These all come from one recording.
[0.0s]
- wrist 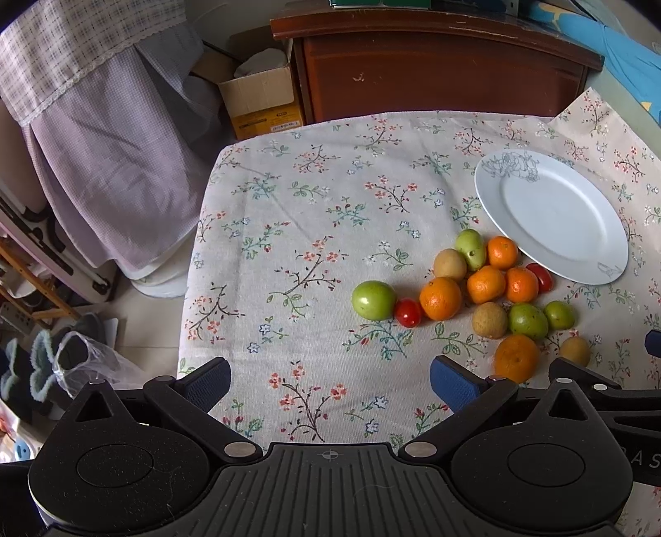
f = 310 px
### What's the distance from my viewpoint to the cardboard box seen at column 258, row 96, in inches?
17.1 in.

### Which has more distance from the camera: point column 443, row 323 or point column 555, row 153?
Point column 555, row 153 is the more distant one.

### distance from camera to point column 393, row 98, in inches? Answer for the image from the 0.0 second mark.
Roughly 13.7 in from the viewpoint.

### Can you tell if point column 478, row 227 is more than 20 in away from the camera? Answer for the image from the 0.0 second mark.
no

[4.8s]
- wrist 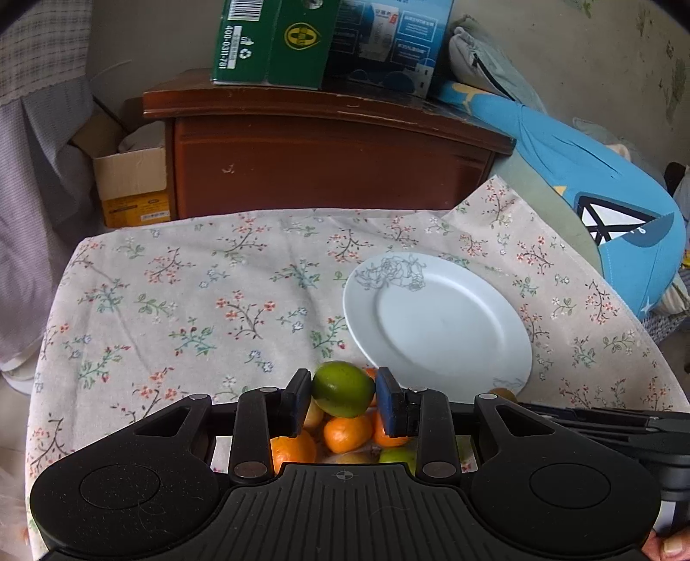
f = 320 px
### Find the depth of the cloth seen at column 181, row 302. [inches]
Roughly 10.4 in.

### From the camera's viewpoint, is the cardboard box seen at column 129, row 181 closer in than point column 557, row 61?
yes

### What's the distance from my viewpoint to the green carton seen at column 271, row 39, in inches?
Around 8.9 in.

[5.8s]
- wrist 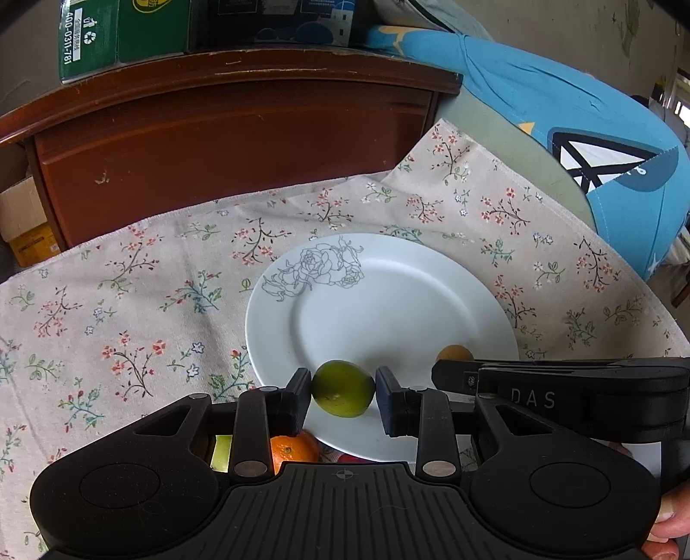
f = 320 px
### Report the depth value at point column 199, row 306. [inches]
Depth: 8.8 in.

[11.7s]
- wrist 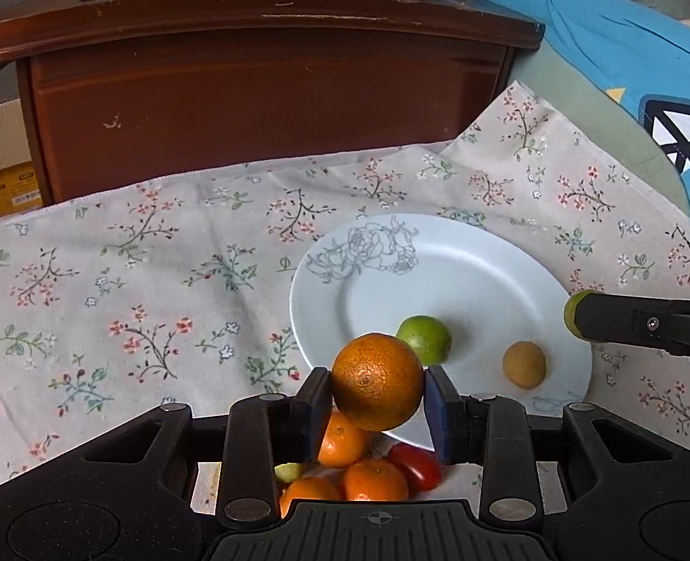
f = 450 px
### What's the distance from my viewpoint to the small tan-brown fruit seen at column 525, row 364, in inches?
It's 9.6 in away.

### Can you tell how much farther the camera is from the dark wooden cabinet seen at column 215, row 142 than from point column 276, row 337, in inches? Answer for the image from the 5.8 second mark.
Around 1.9 in, I think.

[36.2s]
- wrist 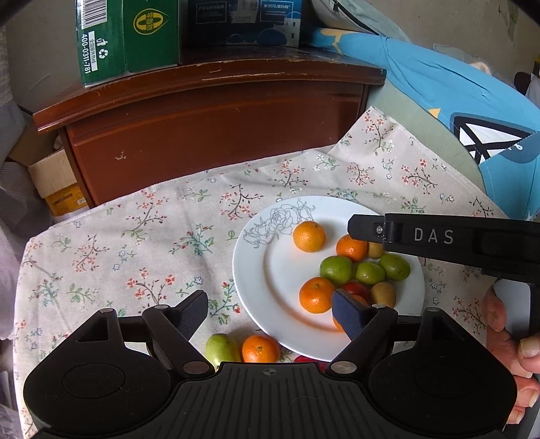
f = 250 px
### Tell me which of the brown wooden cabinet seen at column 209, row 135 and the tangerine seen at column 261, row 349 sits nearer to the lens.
Should be the tangerine.

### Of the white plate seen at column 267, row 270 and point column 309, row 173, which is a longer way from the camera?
Point column 309, row 173 lies farther out.

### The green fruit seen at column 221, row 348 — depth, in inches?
Around 6.8 in.

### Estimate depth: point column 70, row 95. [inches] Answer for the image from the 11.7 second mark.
10.3 in.

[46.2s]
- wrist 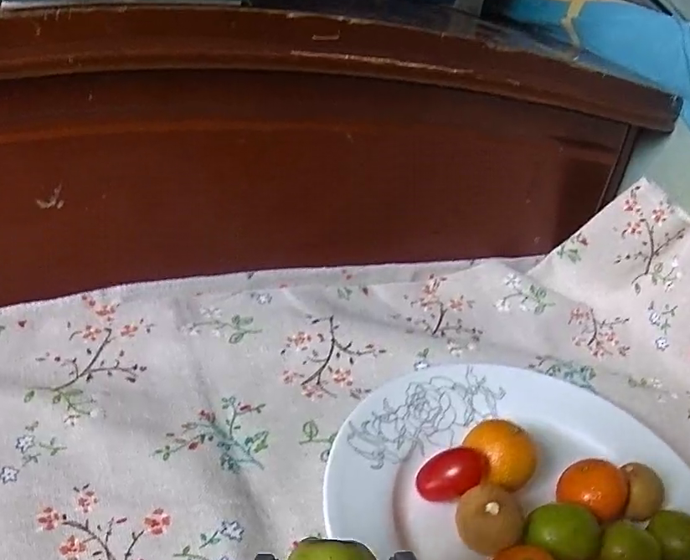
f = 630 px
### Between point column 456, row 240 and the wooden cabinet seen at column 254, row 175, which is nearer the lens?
The wooden cabinet seen at column 254, row 175 is nearer.

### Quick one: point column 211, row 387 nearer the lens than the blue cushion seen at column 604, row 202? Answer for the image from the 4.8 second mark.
yes

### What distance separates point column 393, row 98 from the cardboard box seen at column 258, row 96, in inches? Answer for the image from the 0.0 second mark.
About 9.0 in.

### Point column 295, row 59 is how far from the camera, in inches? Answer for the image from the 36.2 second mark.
About 9.9 in from the camera.

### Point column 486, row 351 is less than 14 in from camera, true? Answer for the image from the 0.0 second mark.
yes

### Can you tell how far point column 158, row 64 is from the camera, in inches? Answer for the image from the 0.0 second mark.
Close to 12.3 in.

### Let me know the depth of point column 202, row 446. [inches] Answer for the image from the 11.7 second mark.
Its depth is about 3.7 in.

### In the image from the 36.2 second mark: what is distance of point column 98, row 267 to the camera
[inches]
Its depth is about 9.2 in.

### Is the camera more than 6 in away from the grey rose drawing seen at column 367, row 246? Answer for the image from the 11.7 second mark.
yes

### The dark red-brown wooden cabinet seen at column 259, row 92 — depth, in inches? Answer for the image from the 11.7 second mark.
Depth: 13.0 in.

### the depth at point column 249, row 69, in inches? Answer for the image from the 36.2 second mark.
9.4 in.

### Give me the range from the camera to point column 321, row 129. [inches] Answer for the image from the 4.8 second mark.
The depth is 12.6 in.

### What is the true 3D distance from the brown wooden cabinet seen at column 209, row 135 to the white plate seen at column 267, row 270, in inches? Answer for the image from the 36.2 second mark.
It comes to 7.3 in.

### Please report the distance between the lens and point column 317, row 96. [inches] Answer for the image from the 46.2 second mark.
Looks like 12.2 in.

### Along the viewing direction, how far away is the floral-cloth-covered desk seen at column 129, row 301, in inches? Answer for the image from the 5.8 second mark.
The floral-cloth-covered desk seen at column 129, row 301 sits about 8.4 in away.

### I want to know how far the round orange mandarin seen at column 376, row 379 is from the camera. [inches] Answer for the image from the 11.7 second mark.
Roughly 5.6 in from the viewpoint.

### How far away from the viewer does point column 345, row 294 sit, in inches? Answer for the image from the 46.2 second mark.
Somewhere near 14.7 in.

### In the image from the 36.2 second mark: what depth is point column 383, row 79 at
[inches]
Maybe 12.5 in.

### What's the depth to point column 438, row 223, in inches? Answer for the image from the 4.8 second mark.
Its depth is about 17.3 in.

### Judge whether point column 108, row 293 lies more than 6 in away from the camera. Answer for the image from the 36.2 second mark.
yes

